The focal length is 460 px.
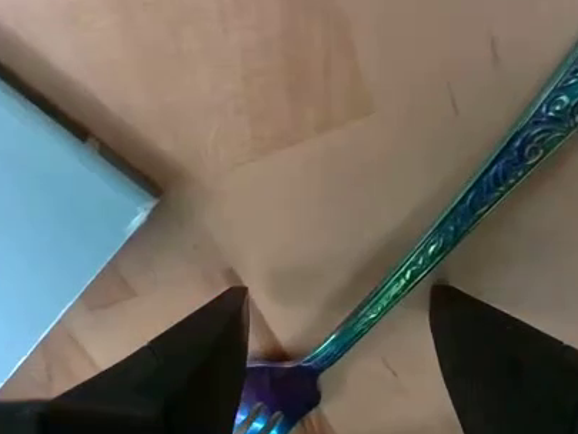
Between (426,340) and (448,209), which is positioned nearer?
(448,209)

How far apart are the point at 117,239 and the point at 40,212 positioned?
0.017m

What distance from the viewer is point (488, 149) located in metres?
0.091

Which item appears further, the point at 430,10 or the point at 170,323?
the point at 170,323

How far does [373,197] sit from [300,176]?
16mm

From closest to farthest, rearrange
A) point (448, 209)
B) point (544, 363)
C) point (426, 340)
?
point (544, 363) < point (448, 209) < point (426, 340)

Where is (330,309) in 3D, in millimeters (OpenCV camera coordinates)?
(11, 23, 116)

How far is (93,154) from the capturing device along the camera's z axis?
95 millimetres

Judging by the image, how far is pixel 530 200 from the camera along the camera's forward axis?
0.313 ft

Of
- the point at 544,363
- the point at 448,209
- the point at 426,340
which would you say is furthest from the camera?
the point at 426,340

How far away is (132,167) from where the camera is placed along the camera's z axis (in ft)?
0.332

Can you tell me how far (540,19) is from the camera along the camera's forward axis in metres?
0.079

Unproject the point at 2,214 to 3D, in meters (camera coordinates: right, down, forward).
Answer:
(-0.064, 0.000, 0.104)

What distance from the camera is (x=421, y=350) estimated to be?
120mm

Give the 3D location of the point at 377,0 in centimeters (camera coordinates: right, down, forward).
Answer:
(1.5, -3.7, 8.0)

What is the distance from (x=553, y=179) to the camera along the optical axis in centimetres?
9.3

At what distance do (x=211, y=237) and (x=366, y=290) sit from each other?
0.128ft

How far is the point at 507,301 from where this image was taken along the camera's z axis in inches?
4.29

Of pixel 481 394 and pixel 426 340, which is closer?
pixel 481 394

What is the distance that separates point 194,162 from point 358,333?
0.057m

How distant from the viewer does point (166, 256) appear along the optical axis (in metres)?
0.113

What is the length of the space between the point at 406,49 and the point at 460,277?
54 millimetres

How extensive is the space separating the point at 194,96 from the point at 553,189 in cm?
7.5
